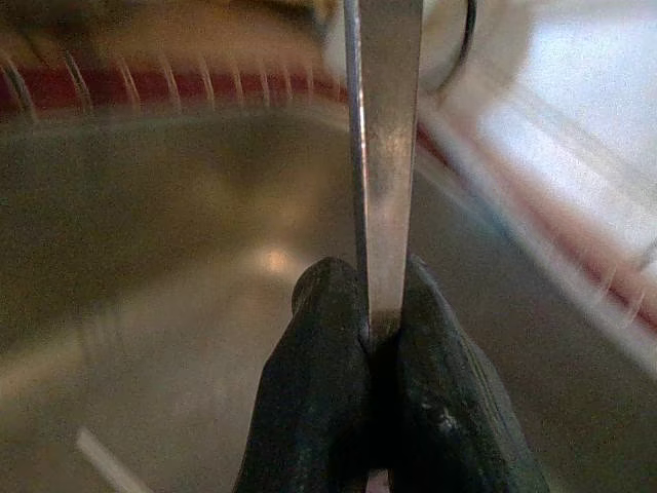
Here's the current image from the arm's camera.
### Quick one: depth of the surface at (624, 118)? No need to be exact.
Seen from the camera, the surface at (624, 118) lies at a depth of 10 inches.

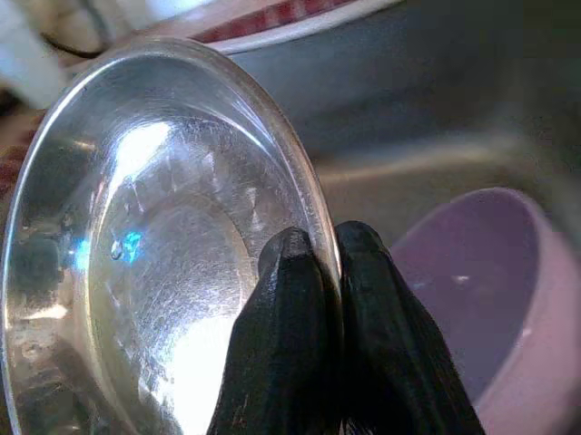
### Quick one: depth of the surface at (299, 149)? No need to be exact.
Seen from the camera, the surface at (299, 149) lies at a depth of 3 inches.

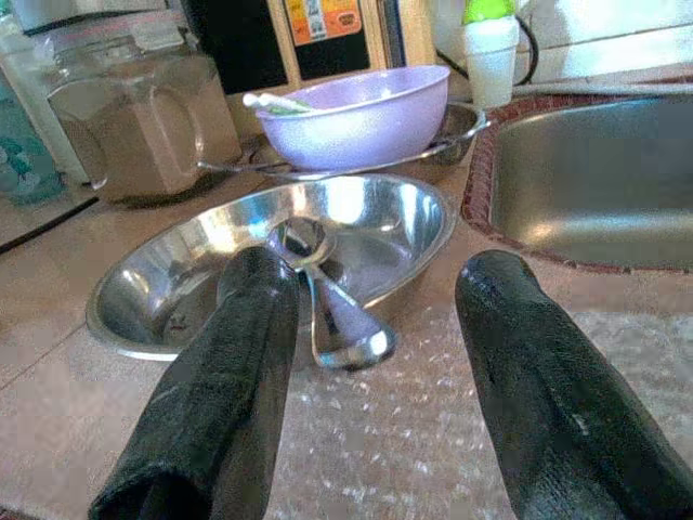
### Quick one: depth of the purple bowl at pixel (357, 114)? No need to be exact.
Seen from the camera, the purple bowl at pixel (357, 114) lies at a depth of 10 inches.

